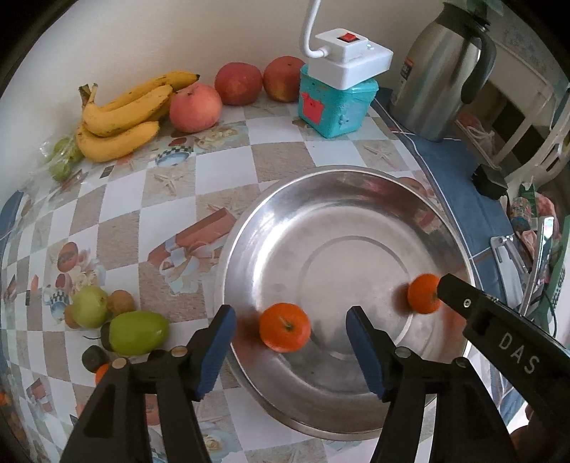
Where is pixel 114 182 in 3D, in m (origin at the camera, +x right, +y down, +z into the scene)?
(-0.227, -0.090, 0.207)

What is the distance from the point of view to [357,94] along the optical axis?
19.1 centimetres

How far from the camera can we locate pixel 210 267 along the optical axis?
0.182 m

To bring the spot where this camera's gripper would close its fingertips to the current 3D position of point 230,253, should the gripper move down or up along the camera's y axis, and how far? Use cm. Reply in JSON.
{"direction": "up", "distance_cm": 3.3}

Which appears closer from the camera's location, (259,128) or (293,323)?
(293,323)

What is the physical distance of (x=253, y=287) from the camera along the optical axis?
17.2 centimetres

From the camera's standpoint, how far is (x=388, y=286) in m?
0.186

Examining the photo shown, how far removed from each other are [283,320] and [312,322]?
0.125 ft

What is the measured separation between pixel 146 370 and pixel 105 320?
137 mm

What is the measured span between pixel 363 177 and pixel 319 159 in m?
0.067

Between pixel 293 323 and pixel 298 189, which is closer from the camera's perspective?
pixel 293 323

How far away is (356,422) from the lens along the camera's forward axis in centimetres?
12.1

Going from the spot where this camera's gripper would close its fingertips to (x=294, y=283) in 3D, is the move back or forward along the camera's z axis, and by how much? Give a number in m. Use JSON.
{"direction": "forward", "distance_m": 0.051}

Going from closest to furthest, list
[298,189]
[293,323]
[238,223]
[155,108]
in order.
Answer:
[293,323] < [238,223] < [298,189] < [155,108]

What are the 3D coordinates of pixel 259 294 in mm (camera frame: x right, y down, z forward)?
(-23, 35, 173)

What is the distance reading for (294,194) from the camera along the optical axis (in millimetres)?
187

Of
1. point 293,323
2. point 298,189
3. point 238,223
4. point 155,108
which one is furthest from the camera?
point 155,108

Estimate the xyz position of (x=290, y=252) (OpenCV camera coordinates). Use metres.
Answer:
(0.001, 0.002, 0.190)

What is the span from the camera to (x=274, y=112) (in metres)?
0.271

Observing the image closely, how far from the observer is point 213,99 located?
0.214 meters

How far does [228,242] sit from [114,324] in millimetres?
118

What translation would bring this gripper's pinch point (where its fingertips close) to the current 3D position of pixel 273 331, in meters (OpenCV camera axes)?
(-0.010, 0.020, 0.011)

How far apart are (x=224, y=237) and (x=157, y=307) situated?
0.295ft

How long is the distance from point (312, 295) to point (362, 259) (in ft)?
0.192

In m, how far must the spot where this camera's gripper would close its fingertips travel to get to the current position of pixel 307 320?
0.027

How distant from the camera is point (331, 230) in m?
0.202
